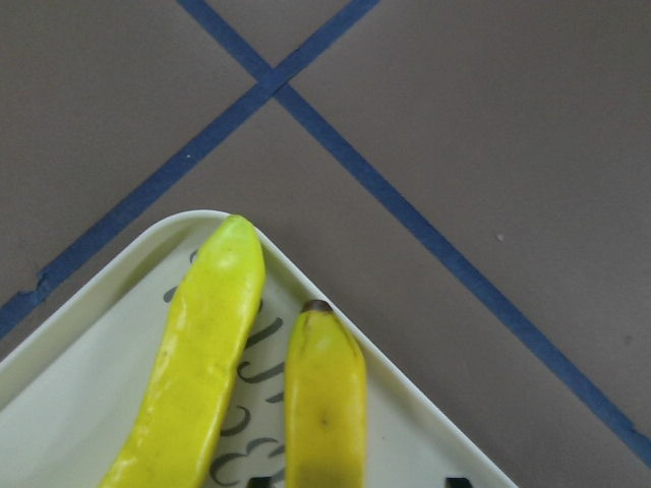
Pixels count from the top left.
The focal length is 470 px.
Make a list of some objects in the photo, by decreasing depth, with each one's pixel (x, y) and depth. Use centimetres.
blue tape: [332, 31], 22.7 cm
blue tape: [228, 40], 22.1 cm
blue tape: [309, 118], 22.0 cm
blue tape: [94, 239], 20.2 cm
white tray: [70, 393], 19.1 cm
yellow banana: [326, 374], 17.3 cm
yellow banana: [172, 440], 16.4 cm

